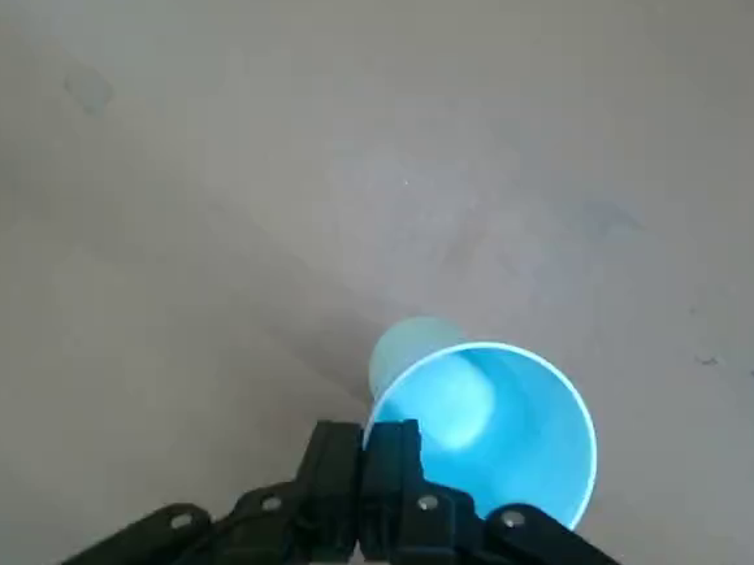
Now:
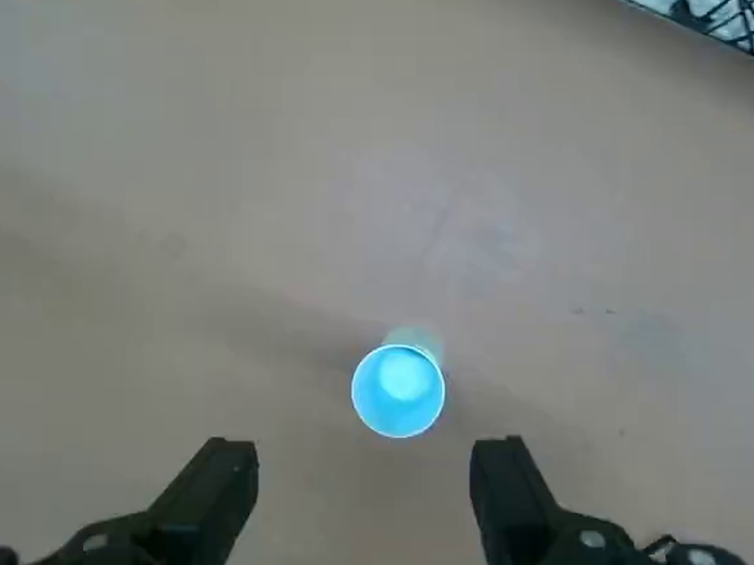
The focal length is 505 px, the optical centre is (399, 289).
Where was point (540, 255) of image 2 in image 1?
[671, 258]
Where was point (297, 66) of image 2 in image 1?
out of view
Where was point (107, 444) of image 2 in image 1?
out of view
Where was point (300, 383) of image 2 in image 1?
[230, 365]
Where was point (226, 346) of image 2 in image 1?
[124, 271]
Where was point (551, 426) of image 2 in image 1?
[618, 538]
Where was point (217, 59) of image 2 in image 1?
out of view
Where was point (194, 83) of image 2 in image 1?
out of view
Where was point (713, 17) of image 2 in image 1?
out of view
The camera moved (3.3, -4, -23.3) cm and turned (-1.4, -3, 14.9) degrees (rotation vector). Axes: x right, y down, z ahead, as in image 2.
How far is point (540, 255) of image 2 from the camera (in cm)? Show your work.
In image 1: (671, 258)
Lens distortion: small
With the camera's turn undone = (671, 258) rotated by (1.4, 3, -14.9) degrees = (687, 170)
Disparity in x = 687 - 540 = 147 px
Pixels from centre = 687 - 399 = 288 px
Depth = (focal length × move right - pixels from centre × move ahead) / disparity = (505 × 3.3 - 288 × (-23.3)) / 147 = (1666.5 - (-6710.4)) / 147 = 8376.9 / 147 = 57.0 cm
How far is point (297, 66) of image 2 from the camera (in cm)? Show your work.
In image 1: out of view, so can't triangulate
Depth ≈ 57.0 cm
